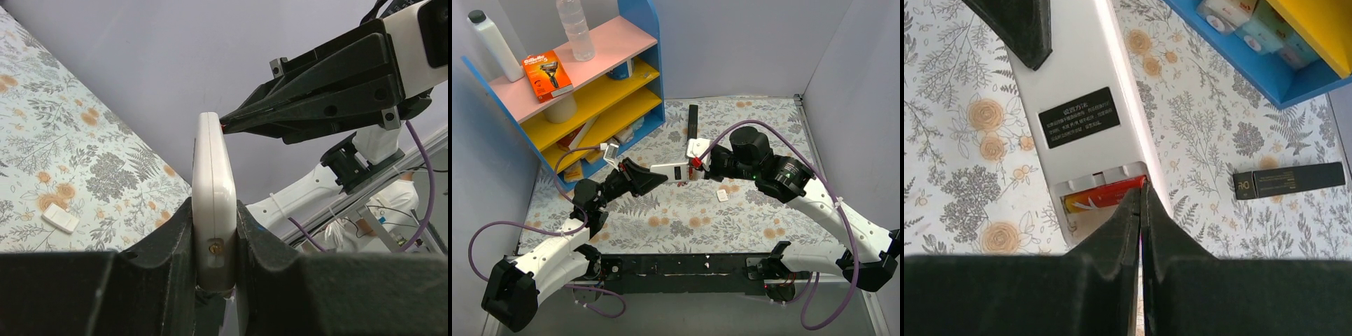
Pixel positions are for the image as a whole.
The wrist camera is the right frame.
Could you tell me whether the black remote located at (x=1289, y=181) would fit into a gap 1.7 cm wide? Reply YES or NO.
NO
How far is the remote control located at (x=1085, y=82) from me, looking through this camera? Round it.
15 cm
